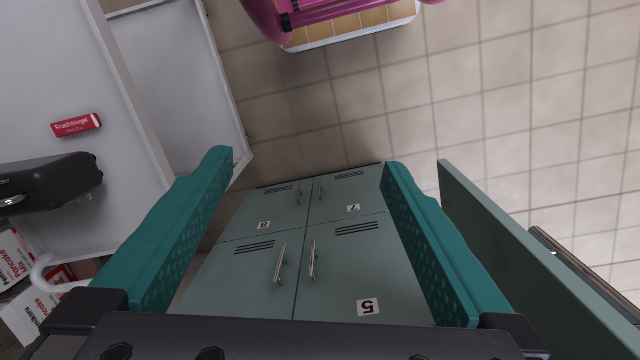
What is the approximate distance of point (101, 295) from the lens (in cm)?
6.9

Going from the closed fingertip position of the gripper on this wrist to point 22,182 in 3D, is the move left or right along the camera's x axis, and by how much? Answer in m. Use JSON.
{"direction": "left", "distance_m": 0.522}

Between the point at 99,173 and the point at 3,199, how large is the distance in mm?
167

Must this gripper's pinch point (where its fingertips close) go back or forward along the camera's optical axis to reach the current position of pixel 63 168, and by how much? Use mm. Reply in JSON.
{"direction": "forward", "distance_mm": 425}

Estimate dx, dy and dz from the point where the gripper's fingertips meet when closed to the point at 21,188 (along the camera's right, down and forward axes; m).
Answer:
(-0.528, 0.022, 0.383)

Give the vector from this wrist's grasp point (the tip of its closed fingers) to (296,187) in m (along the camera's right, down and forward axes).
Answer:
(-0.090, 0.037, 1.091)

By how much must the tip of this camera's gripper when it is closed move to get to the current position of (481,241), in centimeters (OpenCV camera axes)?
(16.6, 6.8, 13.7)

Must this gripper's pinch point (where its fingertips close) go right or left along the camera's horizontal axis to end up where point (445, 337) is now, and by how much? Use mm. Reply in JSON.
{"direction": "right", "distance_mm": 31}

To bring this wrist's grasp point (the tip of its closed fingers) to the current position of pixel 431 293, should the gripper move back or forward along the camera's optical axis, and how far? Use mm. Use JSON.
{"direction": "back", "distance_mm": 67}

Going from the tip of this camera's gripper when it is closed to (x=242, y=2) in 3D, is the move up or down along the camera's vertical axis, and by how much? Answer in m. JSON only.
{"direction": "up", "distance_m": 0.261}

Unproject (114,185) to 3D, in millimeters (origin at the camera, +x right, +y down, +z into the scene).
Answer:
(-477, 13, 714)

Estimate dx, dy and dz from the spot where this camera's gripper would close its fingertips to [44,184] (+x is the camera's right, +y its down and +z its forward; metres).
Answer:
(-0.491, 0.015, 0.387)

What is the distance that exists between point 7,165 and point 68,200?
0.17 meters

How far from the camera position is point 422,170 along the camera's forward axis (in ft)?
4.65

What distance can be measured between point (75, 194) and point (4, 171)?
116 millimetres

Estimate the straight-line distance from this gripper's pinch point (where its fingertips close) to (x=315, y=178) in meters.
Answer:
1.14

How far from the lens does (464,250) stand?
0.10 meters

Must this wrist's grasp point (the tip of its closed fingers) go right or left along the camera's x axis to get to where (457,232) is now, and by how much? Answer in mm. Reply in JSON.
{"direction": "right", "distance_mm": 56}

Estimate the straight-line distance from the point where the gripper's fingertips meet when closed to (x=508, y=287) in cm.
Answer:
21.6

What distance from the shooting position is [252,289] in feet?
2.36
